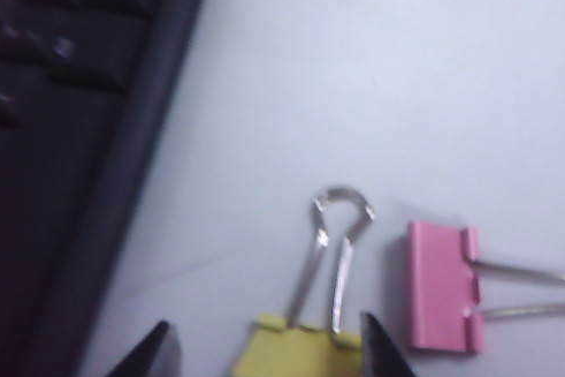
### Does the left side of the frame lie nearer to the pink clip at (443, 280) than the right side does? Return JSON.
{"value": "no"}

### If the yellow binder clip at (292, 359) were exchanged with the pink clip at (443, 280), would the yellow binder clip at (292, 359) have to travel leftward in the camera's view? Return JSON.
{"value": "no"}

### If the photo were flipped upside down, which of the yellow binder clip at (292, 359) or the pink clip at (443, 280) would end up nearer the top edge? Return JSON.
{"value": "the yellow binder clip"}

